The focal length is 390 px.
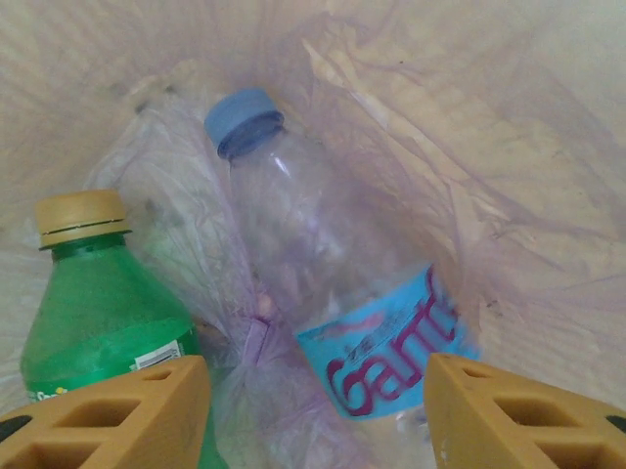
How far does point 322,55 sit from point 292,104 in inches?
1.11

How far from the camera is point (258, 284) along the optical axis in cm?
19.4

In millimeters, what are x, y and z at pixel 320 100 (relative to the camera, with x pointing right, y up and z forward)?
(3, 68, 196)

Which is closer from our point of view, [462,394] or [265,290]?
[462,394]

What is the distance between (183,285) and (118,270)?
4.7 centimetres

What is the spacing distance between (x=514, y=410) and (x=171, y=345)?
0.117 meters

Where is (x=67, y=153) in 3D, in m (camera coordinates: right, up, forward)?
(-0.115, 0.037, 0.177)

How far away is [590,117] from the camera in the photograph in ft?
0.710

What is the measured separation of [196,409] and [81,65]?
167 mm

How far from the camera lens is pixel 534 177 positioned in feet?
0.714

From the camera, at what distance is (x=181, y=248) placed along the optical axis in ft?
0.619

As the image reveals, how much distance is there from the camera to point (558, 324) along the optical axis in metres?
0.234

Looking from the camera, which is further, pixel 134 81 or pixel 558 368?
pixel 558 368

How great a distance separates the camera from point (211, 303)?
0.192 metres

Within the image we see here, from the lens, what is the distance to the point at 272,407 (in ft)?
0.672

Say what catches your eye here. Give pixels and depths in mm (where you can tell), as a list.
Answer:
- green bottle [99,323]: 133 mm
- clear bottle [342,304]

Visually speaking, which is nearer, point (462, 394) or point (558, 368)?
point (462, 394)

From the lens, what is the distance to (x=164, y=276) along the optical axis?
18.9 centimetres
